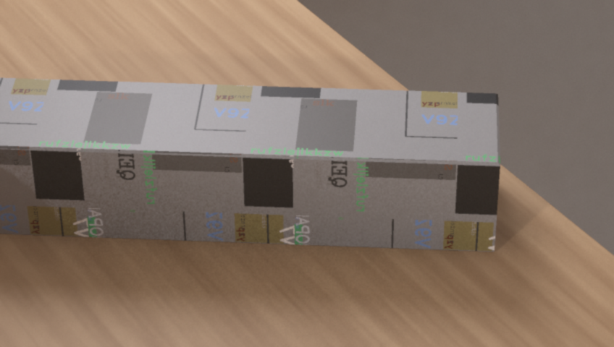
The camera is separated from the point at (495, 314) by 58 cm.
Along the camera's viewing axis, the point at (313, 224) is 60 cm out.
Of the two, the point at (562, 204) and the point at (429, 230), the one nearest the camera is the point at (429, 230).
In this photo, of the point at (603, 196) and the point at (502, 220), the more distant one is the point at (603, 196).
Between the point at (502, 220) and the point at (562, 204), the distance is 136 cm.
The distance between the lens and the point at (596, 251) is 61 cm.
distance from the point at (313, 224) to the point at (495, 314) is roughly 7 cm
